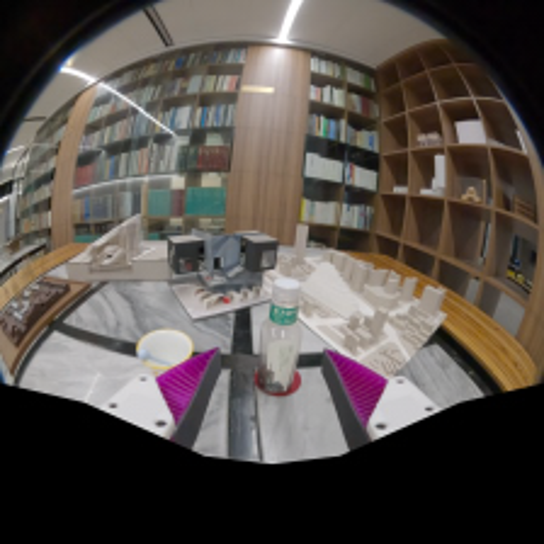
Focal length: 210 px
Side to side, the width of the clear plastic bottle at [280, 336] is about 0.056 metres.
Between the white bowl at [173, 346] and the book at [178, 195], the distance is 2.060 metres.
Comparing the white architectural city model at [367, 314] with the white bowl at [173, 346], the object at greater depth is the white architectural city model.
